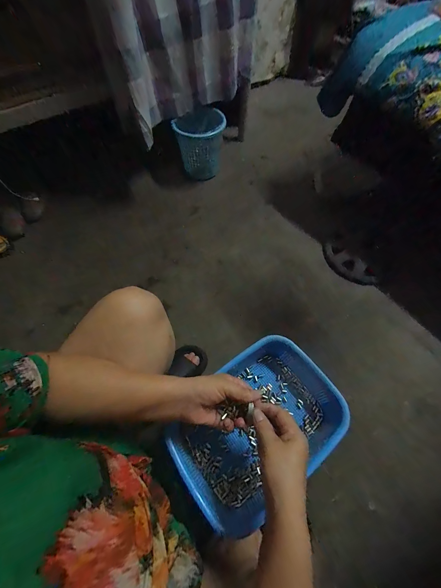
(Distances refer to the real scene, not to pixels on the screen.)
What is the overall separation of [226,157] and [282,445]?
1.243 metres

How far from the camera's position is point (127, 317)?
415 millimetres

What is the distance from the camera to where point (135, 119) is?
2.964 ft

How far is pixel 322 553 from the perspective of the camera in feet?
1.981

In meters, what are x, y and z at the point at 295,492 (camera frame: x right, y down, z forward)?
(0.086, 0.228, 0.277)

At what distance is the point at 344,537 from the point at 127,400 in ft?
2.297

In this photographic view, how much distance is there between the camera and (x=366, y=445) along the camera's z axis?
2.437 ft

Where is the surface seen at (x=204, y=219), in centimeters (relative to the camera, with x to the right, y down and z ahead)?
(-7.8, -35.5, 114.6)

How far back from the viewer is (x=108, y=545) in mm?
258

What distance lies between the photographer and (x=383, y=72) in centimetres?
70.8

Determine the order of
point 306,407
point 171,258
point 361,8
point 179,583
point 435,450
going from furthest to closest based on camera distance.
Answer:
point 361,8 → point 171,258 → point 435,450 → point 306,407 → point 179,583

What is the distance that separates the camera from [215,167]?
116.1 cm

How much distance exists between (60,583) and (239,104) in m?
1.481

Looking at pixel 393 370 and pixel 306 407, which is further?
pixel 393 370

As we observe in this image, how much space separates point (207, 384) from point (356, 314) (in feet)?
2.624

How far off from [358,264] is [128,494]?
0.981m

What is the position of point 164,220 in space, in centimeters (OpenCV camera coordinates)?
(-26.9, -35.5, 116.6)

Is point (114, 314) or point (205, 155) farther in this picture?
point (205, 155)

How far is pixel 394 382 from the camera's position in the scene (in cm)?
80.8

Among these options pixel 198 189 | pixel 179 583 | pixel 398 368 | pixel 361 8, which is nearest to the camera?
pixel 179 583

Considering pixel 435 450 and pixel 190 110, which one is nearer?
pixel 435 450

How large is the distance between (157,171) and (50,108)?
53.0 cm

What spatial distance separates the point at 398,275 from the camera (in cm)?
87.4
